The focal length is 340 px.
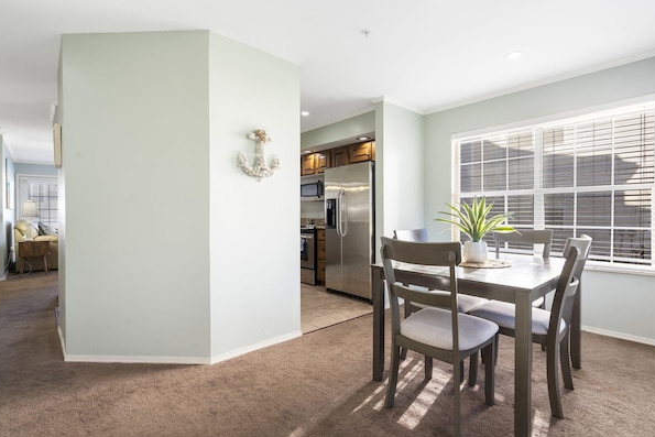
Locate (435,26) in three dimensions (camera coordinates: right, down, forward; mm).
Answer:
(802, -1425, 2537)

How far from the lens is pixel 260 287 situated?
2925 mm

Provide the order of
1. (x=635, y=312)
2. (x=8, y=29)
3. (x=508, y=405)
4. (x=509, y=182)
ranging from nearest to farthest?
(x=508, y=405) < (x=8, y=29) < (x=635, y=312) < (x=509, y=182)

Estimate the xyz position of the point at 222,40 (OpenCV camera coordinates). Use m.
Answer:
(-0.82, -1.39, 2.66)

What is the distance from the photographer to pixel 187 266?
261 centimetres

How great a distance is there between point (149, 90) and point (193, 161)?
63 centimetres

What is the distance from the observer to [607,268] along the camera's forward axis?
320 centimetres

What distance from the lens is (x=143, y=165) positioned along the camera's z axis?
2.59 meters

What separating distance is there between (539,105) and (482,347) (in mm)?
2891

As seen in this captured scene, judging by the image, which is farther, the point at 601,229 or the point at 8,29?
the point at 601,229

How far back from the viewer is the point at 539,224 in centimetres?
369

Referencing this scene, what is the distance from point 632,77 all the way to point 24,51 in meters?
5.21

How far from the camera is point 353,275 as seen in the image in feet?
15.0

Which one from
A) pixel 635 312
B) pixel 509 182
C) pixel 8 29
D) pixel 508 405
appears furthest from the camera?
pixel 509 182

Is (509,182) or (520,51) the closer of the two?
(520,51)

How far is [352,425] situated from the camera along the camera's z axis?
1827 mm

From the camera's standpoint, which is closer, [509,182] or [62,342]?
[62,342]

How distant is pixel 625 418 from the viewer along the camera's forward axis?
1887 mm

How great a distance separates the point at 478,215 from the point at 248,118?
1936 millimetres

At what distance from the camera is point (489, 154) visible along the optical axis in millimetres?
4071

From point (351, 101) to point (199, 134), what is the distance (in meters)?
2.18

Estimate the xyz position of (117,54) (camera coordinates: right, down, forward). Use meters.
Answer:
(-1.59, -1.24, 2.57)

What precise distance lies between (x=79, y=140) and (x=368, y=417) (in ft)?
9.05
